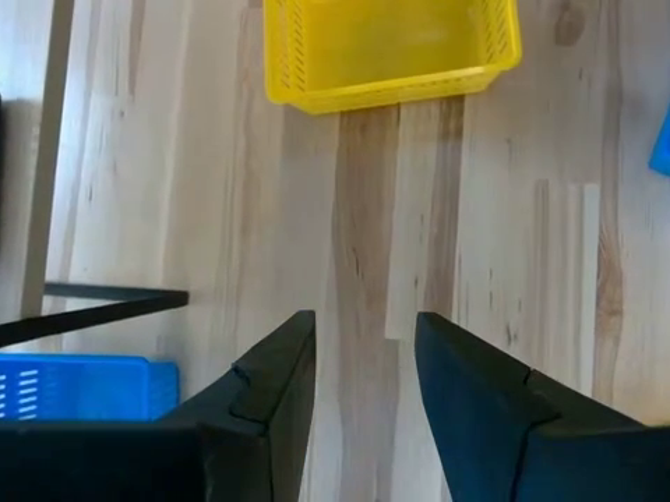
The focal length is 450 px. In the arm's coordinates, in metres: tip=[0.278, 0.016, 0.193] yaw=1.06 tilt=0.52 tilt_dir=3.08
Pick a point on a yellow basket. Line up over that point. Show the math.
Yellow basket: at (385, 49)
Going straight down, the gripper lands at: (422, 316)
Offset right in the image ≈ -0.021 m
Offset up in the image ≈ 0.198 m
Image right, in the arm's axes = (cos(yaw), sin(yaw)) = (cos(1.06), sin(1.06)) = (0.489, 0.872)
Image up, in the arm's axes = (-sin(yaw), cos(yaw)) = (-0.872, 0.489)
Move = offset right * image right + offset up * image up = -0.021 * (0.489, 0.872) + 0.198 * (-0.872, 0.489) = (-0.183, 0.079) m
Target = tip + move = (0.278, 0.016) + (-0.183, 0.079) = (0.095, 0.095) m
Distance to move = sqrt((-0.183)^2 + 0.079^2) = 0.199 m
Lined up already (within 0.02 m)? 0.199 >= 0.02, so no
